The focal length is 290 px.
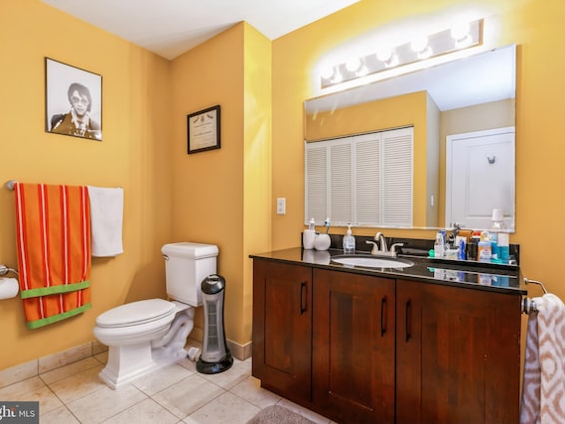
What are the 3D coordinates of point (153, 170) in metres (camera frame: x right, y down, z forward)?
(-1.17, -0.38, 2.71)

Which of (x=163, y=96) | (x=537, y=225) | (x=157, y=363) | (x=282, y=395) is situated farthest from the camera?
(x=163, y=96)

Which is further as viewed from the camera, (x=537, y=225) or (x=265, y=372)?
(x=265, y=372)

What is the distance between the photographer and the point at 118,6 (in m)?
2.06

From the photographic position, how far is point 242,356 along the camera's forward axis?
7.38 ft

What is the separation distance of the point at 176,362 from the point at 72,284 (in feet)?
3.02

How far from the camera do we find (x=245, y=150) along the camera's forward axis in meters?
2.27

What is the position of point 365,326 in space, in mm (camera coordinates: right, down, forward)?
(391, 533, 1368)

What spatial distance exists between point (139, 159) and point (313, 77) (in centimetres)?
163

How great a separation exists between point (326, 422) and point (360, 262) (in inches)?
34.6

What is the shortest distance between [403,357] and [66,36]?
2.97m

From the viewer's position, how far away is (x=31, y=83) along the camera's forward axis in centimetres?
201

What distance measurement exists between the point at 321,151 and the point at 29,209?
6.52 ft

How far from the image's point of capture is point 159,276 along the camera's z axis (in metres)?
2.75

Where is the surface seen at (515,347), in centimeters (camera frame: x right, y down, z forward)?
(84, 48, 104)

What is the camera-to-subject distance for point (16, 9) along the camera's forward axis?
194 cm

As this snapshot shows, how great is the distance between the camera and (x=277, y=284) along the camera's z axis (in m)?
1.70

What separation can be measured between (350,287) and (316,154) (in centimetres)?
114

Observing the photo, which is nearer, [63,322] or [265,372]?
[265,372]

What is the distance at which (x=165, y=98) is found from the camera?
2786 mm

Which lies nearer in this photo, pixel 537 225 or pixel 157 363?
pixel 537 225

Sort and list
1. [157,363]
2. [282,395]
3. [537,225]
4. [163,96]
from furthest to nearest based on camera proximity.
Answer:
[163,96] → [157,363] → [282,395] → [537,225]

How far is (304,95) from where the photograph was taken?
228 centimetres
